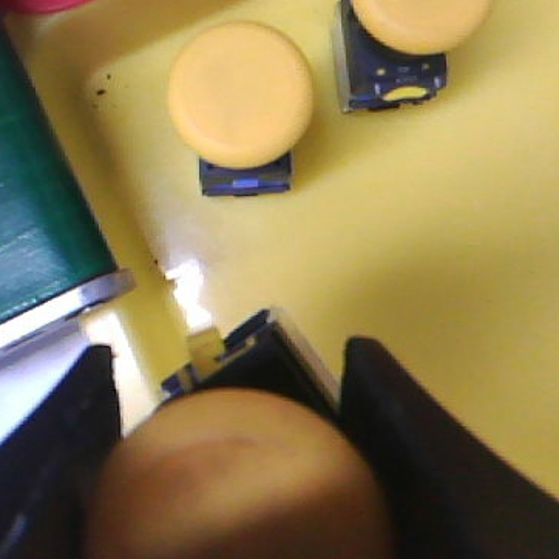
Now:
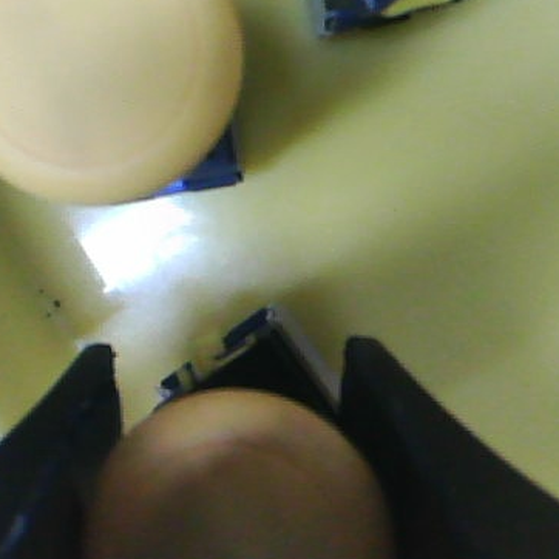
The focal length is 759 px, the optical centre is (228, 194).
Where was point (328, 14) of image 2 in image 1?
[351, 97]
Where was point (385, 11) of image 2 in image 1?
[385, 97]
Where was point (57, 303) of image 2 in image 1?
[156, 261]
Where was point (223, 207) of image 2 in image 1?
[270, 210]
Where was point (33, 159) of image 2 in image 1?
[207, 138]
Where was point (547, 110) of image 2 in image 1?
[479, 175]
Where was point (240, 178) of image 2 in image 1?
[288, 188]
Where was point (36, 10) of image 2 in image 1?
[218, 66]
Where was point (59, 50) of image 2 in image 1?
[227, 87]
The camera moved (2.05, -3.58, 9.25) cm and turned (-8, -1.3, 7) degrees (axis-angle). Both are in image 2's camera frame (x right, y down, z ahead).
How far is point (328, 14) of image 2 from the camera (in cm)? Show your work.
Same point in image 1: (351, 97)
Lens distortion: small
Without the rotation = (351, 97) rotated by (8, 1.3, -7) degrees = (353, -30)
Disparity in y = -30 - 14 = -44 px
Pixels from centre = -30 - 194 = -224 px
Depth = (focal length × move down - pixels from centre × move ahead) / disparity = (759 × (-3.58) - (-224) × 9.25) / (-44) = (-2717.22 - (-2072)) / (-44) = -645.22 / (-44) = 14.7 cm
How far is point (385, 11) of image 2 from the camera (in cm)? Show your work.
Same point in image 1: (385, 97)
Lens distortion: small
Without the rotation = (385, 97) rotated by (8, 1.3, -7) degrees = (388, -34)
Disparity in y = -34 - 11 = -45 px
Pixels from centre = -34 - 194 = -228 px
Depth = (focal length × move down - pixels from centre × move ahead) / disparity = (759 × (-3.58) - (-228) × 9.25) / (-45) = (-2717.22 - (-2109)) / (-45) = -608.22 / (-45) = 13.5 cm
